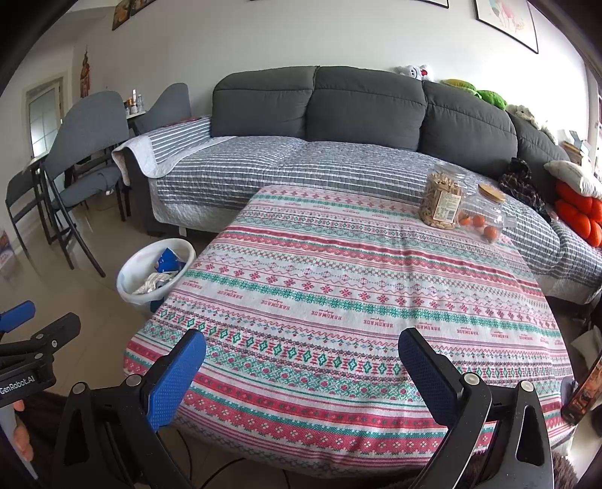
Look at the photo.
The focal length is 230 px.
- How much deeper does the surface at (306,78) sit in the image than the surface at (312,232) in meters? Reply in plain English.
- Something like 0.434 m.
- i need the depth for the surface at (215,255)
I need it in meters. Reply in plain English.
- I'd say 0.397 m.
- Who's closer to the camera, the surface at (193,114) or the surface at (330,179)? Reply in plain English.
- Should be the surface at (330,179).
